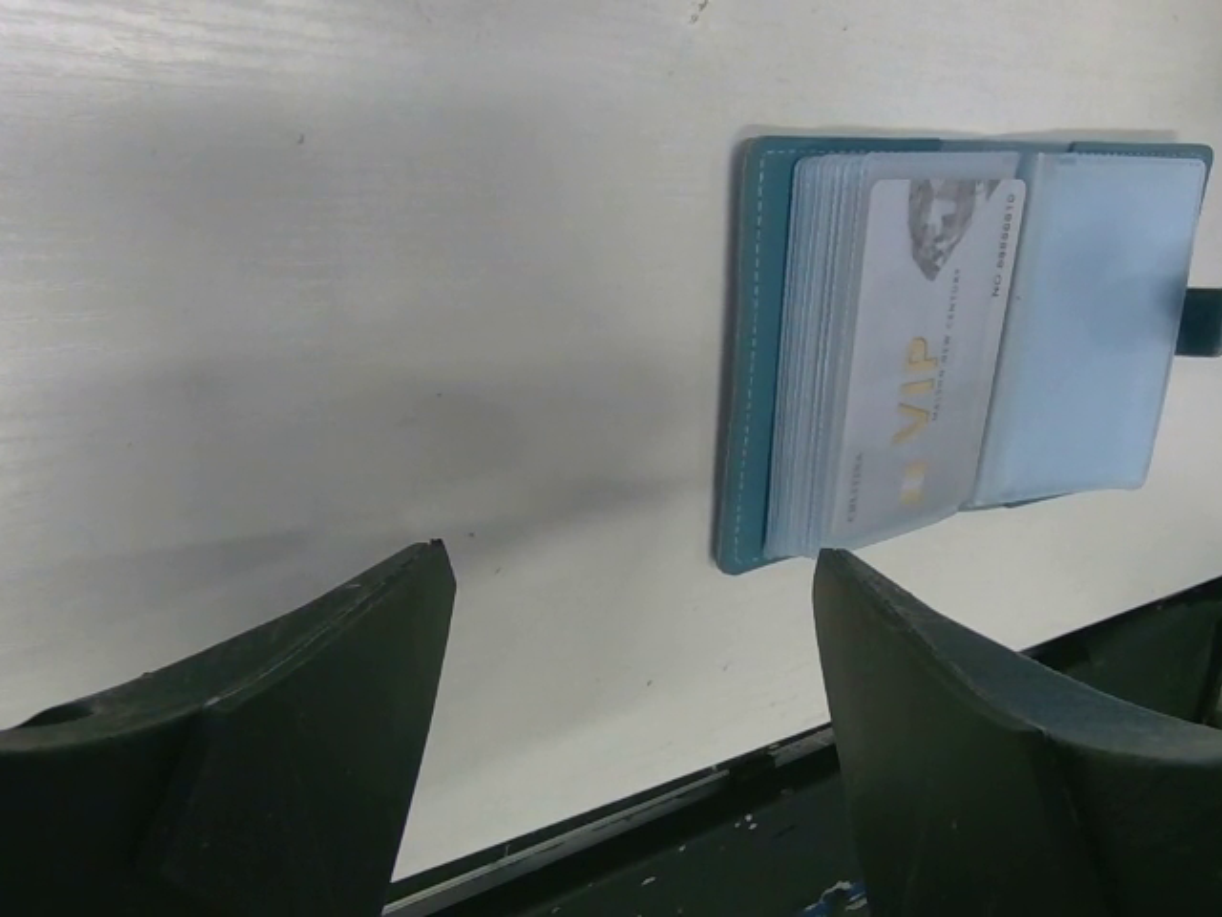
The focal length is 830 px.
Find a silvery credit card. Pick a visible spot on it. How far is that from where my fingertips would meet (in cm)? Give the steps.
Where the fingertips would meet: at (634, 560), depth ≈ 14.9 cm
Silvery credit card: at (944, 220), depth ≈ 18.8 cm
Forward = object depth − fingertip depth = 18.8 − 14.9 = 3.9 cm
Right of the fingertips ≈ 6.9 cm
Down from the fingertips ≈ -7.3 cm
Straight-line distance = √(forward² + right² + down²) = √(3.9² + 6.9² + (-7.3)²) = 10.8 cm
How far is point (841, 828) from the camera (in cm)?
28.8
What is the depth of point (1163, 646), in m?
0.36
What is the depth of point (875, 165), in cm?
17.4
